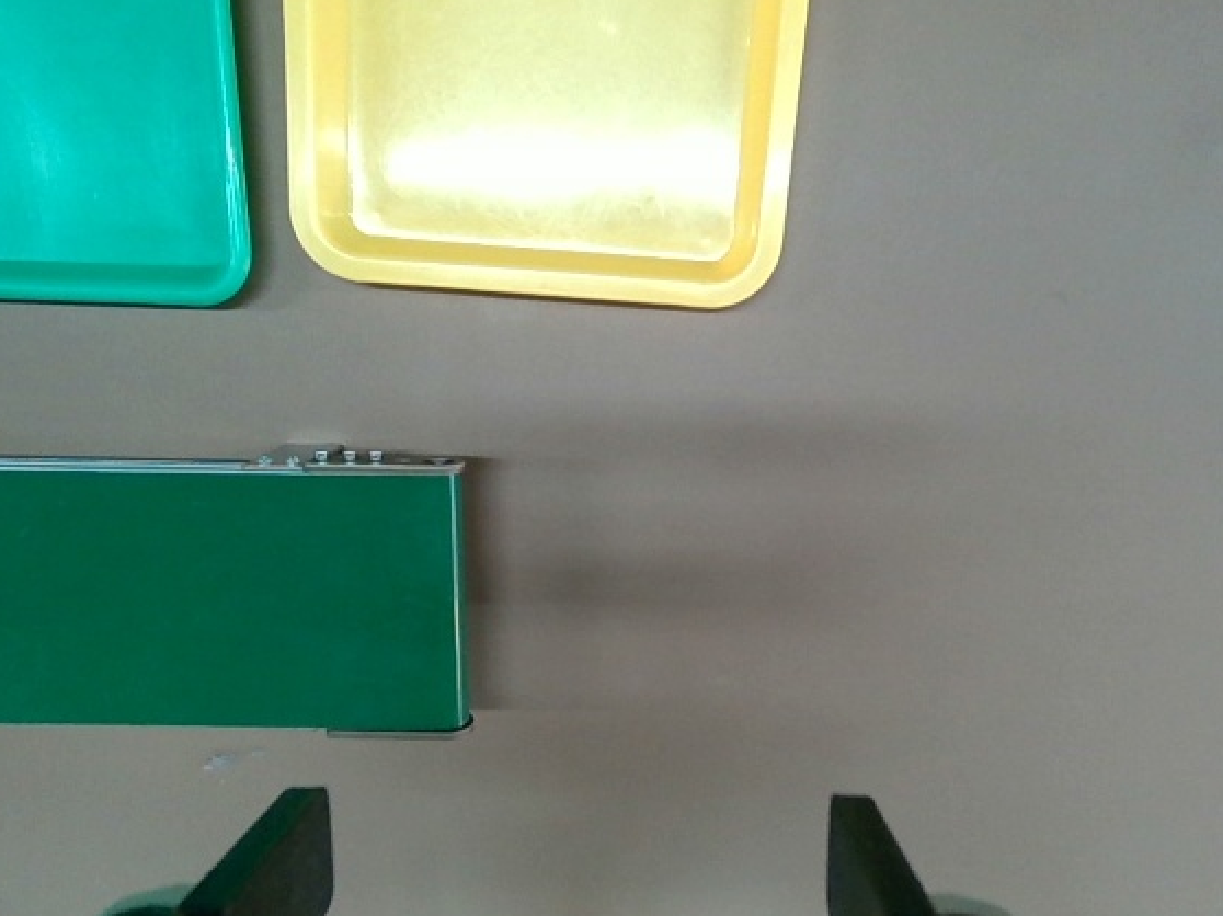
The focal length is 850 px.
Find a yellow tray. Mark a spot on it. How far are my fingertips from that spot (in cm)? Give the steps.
Where the fingertips would meet: pixel (587, 814), depth ≈ 16.4 cm
Yellow tray: pixel (509, 134), depth ≈ 46.6 cm
Ahead = object depth - fingertip depth = 46.6 - 16.4 = 30.2 cm
Right of the fingertips ≈ -6.3 cm
Down from the fingertips ≈ -26.4 cm
Distance = √(ahead² + right² + down²) = √(30.2² + (-6.3)² + (-26.4)²) = 40.6 cm
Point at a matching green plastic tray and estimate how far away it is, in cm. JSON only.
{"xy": [90, 141], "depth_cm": 46.5}
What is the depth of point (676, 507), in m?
0.521
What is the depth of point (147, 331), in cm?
49.3
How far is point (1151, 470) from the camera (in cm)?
51.7
